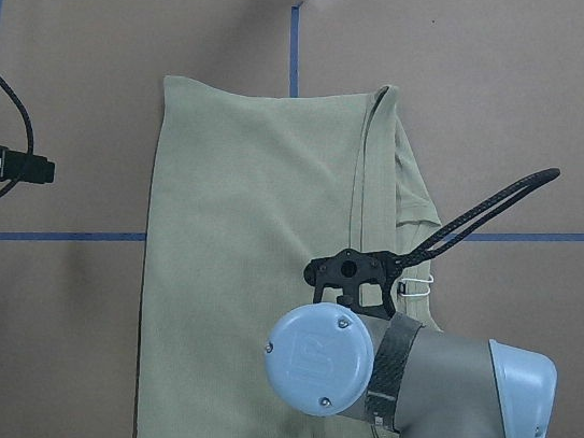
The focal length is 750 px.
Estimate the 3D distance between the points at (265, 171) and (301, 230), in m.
0.092
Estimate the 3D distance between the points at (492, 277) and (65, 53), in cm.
62.3
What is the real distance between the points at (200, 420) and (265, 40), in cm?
52.5
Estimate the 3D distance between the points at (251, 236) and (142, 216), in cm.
13.4
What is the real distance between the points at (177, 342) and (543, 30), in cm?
64.7
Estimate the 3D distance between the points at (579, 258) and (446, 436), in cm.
48.6
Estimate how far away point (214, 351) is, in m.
0.837
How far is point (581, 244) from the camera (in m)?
0.899
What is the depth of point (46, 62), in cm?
98.1
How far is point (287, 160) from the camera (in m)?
0.926
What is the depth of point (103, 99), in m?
0.972
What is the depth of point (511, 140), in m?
0.948
